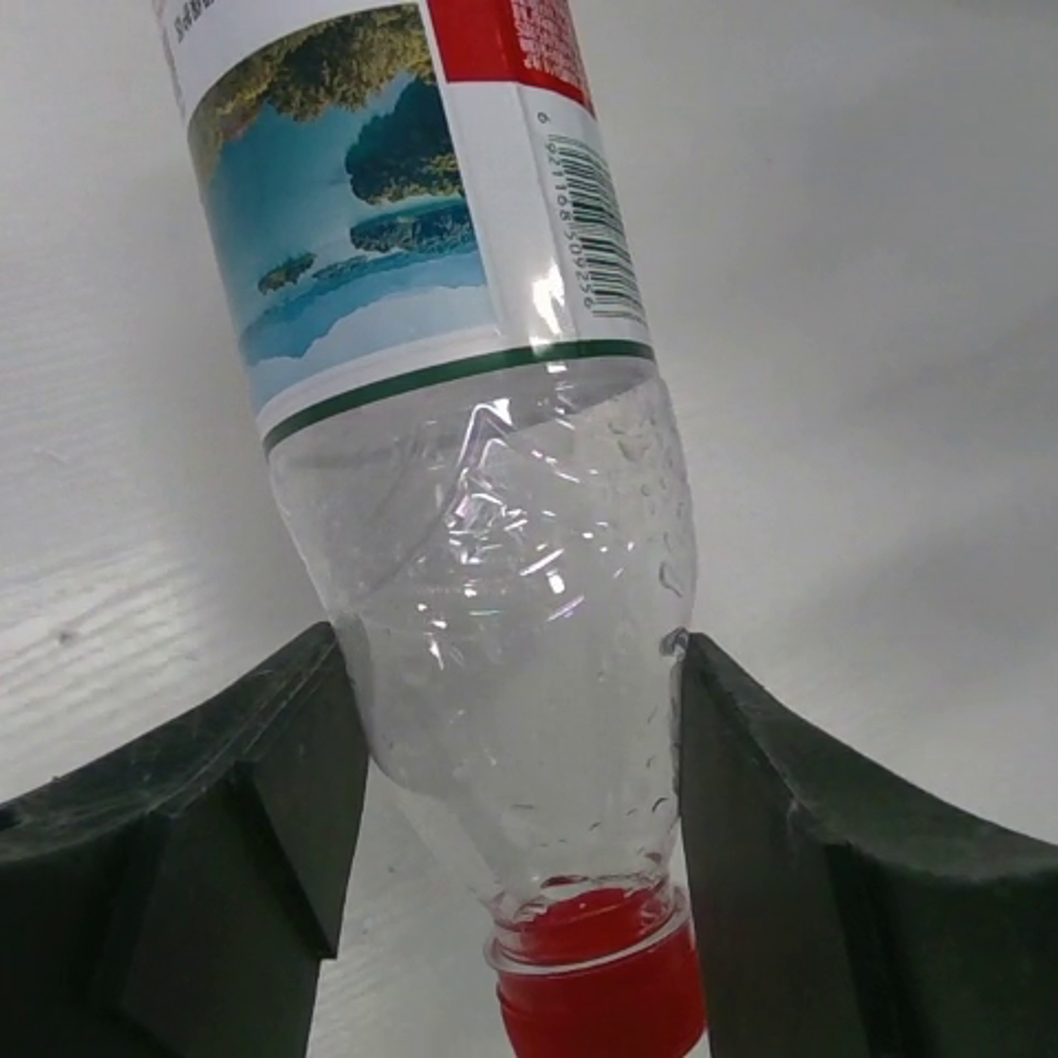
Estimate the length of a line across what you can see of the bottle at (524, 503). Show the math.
Actual size ≈ 5.3 cm
Endpoints: (306, 557), (682, 464)
Size in the image = √((682 − 306)² + (557 − 464)²) = 387 px
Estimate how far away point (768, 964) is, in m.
0.074
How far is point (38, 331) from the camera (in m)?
0.259
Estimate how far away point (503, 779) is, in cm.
12.4
